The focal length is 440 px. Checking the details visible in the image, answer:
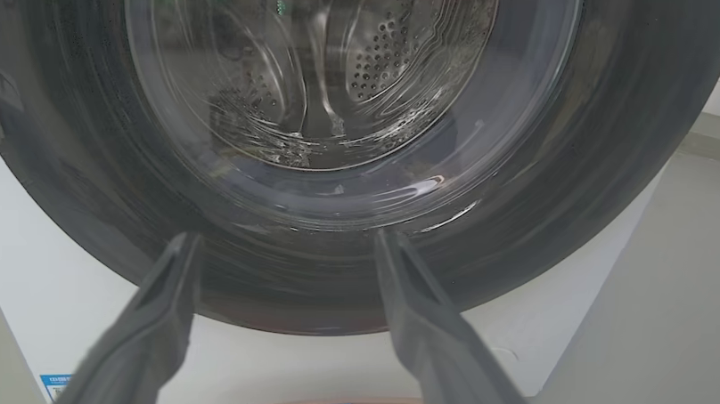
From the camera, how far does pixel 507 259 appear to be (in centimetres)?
38.2

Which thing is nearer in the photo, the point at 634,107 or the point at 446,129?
the point at 634,107

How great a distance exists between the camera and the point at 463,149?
39.3 cm

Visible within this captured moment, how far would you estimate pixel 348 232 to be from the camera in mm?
371

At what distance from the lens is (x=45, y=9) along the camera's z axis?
23.5cm

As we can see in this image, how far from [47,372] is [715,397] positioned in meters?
0.908

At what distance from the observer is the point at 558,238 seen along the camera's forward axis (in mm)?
380

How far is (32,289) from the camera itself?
1.162ft

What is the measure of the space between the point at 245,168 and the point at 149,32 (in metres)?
0.128

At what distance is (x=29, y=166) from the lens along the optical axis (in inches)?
10.40

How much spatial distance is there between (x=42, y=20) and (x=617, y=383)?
2.700 ft

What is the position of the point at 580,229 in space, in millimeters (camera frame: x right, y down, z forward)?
(179, 23, 378)

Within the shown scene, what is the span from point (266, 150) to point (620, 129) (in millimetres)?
274

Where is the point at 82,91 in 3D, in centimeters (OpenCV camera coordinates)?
(-18.0, -7.3, 26.5)

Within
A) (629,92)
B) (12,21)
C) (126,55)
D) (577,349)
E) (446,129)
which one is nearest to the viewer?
(12,21)

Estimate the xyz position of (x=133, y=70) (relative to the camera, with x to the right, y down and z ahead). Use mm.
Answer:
(-157, -91, 287)

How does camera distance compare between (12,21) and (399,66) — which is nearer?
(12,21)

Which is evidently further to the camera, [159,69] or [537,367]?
[537,367]

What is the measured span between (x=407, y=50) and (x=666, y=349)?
0.712m

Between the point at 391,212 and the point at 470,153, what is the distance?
0.275ft

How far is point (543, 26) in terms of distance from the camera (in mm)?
341

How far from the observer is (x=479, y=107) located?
1.273 ft

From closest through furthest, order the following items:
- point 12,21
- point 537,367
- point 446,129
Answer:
point 12,21, point 446,129, point 537,367
